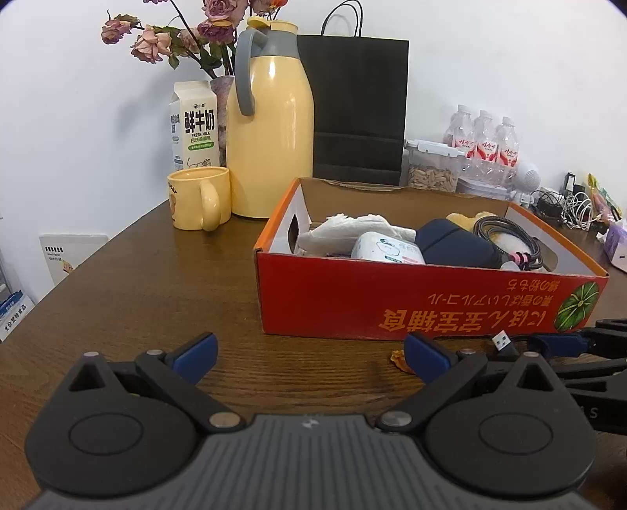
Let me check the distance from the spot at (x=326, y=145) to the spot at (x=221, y=264). Measure in m. Answer: 0.332 m
Tell me how far into the scene the spot at (x=118, y=203) sits, measured from the camera. Measure in m. Answer: 0.710 m
From where the camera sits, does the spot at (x=326, y=145) lie nearer than the spot at (x=104, y=209)? Answer: yes
